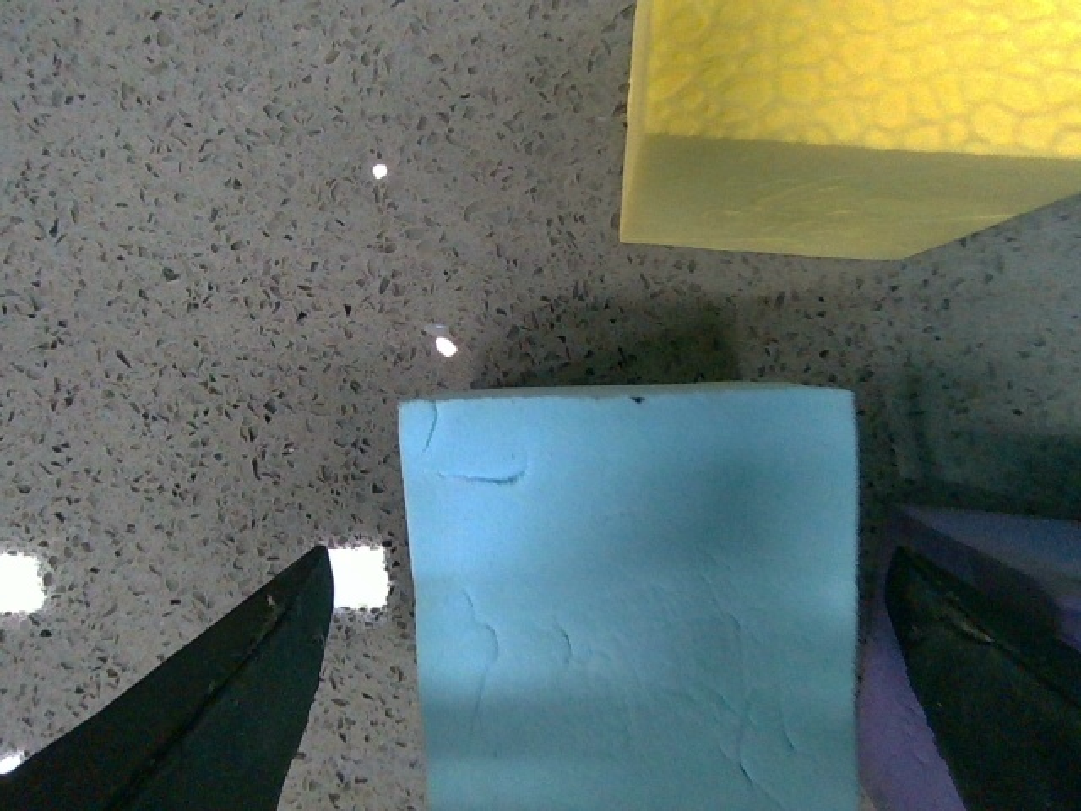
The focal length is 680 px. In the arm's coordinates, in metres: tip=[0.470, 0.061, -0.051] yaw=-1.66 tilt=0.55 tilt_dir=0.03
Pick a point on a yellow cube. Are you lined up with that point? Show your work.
Yellow cube: pixel (808, 127)
Where the gripper would land: (593, 564)
Error right in the image ≈ 0.020 m
Error up in the image ≈ 0.052 m
Image right, in the arm's axes = (cos(yaw), sin(yaw)) = (cos(-1.66), sin(-1.66)) = (-0.089, -0.996)
Image up, in the arm's axes = (-sin(yaw), cos(yaw)) = (0.996, -0.089)
Move = error right × image right + error up × image up = 0.020 × (-0.089, -0.996) + 0.052 × (0.996, -0.089) = (0.050, -0.025) m
Target = tip + move = (0.470, 0.061) + (0.050, -0.025) = (0.520, 0.036) m
Length of the move = √(0.050² + (-0.025)²) = 0.056 m
Lined up (within 0.02 m)? 0.056 ≥ 0.02, so no
